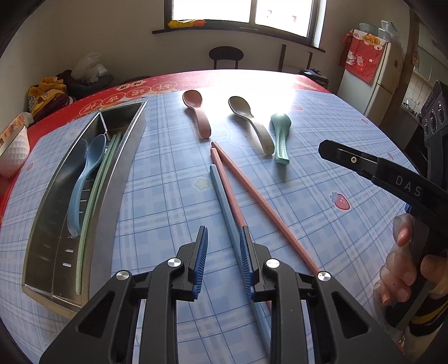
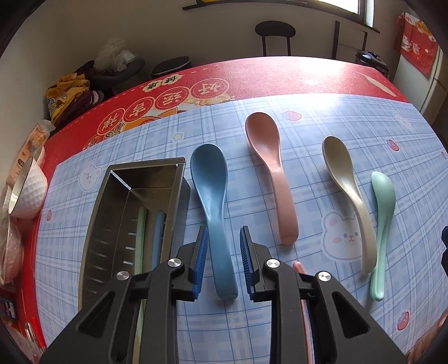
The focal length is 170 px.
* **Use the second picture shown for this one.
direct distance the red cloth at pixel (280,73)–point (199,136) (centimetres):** 23.4
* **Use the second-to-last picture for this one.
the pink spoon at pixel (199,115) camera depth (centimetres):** 23.8
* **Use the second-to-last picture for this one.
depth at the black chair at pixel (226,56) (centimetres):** 97.4
